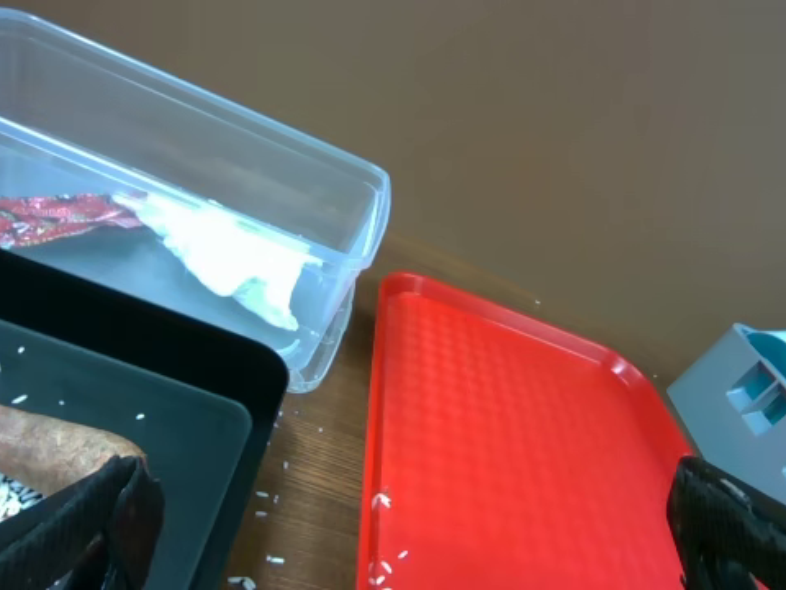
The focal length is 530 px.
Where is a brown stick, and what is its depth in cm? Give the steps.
Pixel: (41, 449)
Edges: (1, 471), (18, 410)
Apparent span = sqrt((18 - 1)**2 + (471 - 410)**2) = 63 px
Real span ~ 2.5 cm
Distance from the camera = focal length * real span / apparent span = 530 * 2.5 / 63 = 21.0 cm
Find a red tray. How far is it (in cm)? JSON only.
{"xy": [529, 444], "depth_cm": 39.7}
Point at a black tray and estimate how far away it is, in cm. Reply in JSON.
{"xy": [202, 433], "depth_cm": 28.6}
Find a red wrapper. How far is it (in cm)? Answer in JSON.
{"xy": [30, 220], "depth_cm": 34.4}
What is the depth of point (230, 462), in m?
0.279
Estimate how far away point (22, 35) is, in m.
0.398
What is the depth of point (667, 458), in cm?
46.1
